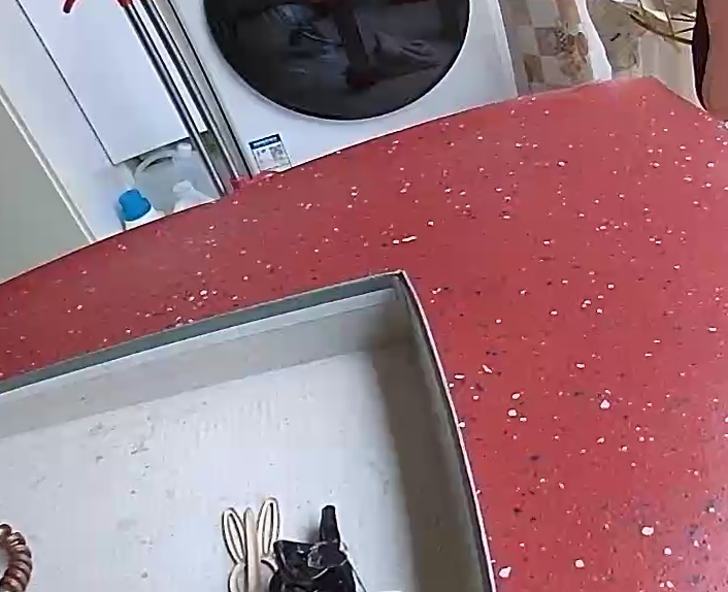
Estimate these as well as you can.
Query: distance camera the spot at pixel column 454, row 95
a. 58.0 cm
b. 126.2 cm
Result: b.
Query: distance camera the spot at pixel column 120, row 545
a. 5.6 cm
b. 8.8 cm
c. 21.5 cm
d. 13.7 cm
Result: c.
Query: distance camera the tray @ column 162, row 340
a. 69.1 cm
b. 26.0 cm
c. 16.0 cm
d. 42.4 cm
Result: b.
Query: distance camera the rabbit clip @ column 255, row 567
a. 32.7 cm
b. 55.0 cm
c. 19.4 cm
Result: c.
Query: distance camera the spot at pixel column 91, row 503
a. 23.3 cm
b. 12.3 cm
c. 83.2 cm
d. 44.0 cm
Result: a.
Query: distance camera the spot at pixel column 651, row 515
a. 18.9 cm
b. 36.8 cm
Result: a.
